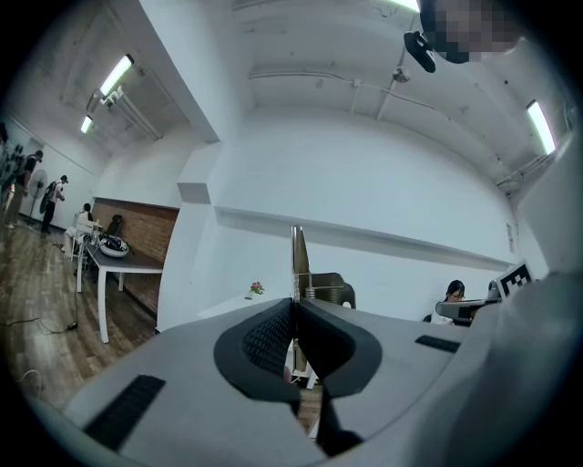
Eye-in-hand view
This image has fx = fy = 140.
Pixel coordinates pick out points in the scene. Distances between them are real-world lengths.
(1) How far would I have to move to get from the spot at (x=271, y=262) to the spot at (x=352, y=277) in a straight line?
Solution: About 0.75 m
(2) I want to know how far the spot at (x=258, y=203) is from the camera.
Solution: About 1.18 m
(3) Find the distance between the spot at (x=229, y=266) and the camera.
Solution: About 1.23 m
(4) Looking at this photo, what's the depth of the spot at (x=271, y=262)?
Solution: About 1.22 m
